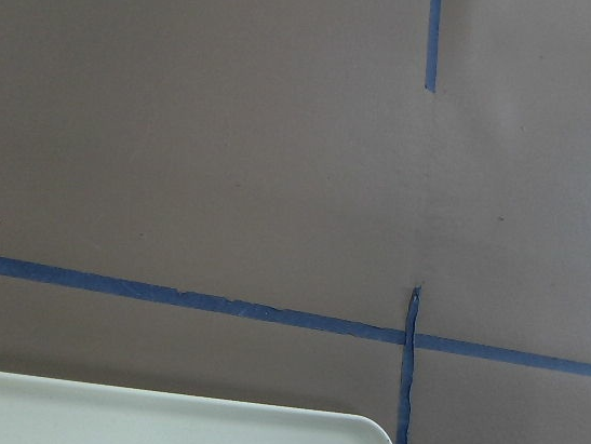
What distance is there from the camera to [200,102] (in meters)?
0.35

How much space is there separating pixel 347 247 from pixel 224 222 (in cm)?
9.1

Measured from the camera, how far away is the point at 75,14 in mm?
333

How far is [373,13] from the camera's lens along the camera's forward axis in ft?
1.36

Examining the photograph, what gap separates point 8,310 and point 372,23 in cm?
33.5

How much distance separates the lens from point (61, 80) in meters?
0.32

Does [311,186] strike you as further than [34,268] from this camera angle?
Yes

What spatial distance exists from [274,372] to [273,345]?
1.7 cm

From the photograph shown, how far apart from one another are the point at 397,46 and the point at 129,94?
0.722 ft

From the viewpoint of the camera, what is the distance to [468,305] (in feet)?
1.26

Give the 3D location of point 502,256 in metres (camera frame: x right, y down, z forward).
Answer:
(0.170, 0.028, 0.405)

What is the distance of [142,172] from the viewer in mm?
324

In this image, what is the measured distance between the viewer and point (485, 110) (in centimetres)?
43.4

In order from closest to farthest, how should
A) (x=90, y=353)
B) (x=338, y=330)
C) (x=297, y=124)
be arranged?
(x=90, y=353), (x=338, y=330), (x=297, y=124)

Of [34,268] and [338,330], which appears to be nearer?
[34,268]

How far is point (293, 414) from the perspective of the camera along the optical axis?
1.041 ft

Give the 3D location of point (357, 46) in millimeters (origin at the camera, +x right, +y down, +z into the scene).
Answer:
(49, -141, 403)

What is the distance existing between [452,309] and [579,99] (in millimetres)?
261

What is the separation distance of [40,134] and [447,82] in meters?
0.32

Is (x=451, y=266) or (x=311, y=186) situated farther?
(x=451, y=266)

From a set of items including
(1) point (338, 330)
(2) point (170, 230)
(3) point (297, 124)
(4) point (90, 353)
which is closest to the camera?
(4) point (90, 353)

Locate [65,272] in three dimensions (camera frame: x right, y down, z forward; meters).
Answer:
(-0.134, 0.030, 0.297)

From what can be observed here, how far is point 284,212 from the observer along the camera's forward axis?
35.1 cm
